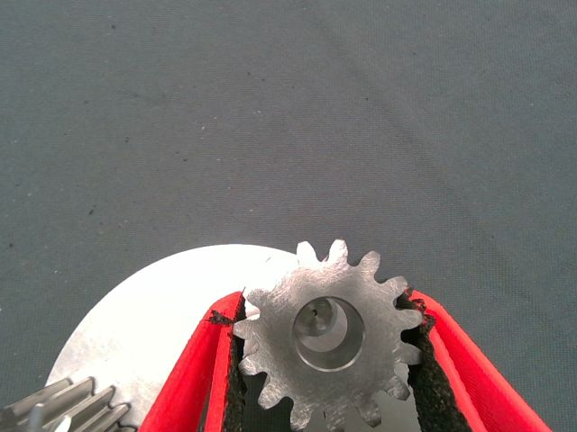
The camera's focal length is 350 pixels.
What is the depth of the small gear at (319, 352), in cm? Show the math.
True span ≈ 3.9 cm
Endpoints: (264, 407), (396, 277)
Span in the image = √((396 - 264)² + (407 - 277)²) = 185 px
Depth = focal length · true span / span in the image = 350 · 3.9 / 185 = 7.4 cm
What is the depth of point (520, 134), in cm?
15.1
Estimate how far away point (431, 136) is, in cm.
14.8
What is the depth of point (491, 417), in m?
0.06
